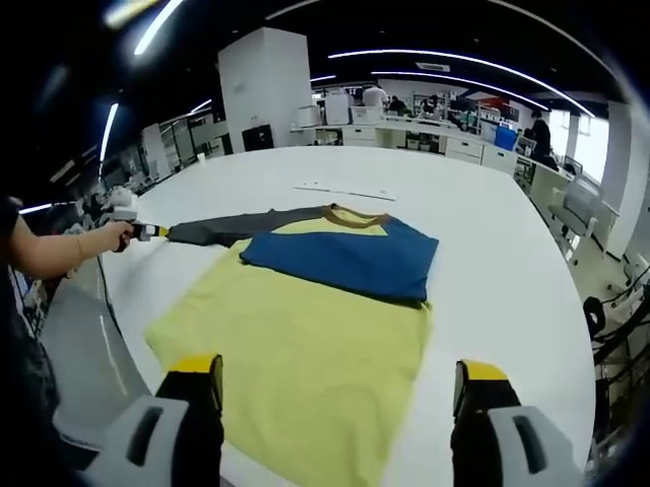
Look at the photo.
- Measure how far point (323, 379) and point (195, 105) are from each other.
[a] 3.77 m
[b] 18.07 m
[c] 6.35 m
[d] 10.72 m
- c
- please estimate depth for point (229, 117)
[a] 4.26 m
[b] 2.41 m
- b
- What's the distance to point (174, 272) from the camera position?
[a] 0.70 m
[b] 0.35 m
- b
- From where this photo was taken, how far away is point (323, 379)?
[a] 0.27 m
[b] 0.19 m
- b
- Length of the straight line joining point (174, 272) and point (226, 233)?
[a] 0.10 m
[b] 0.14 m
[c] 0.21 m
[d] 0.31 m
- b
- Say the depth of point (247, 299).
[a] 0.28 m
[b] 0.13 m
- a
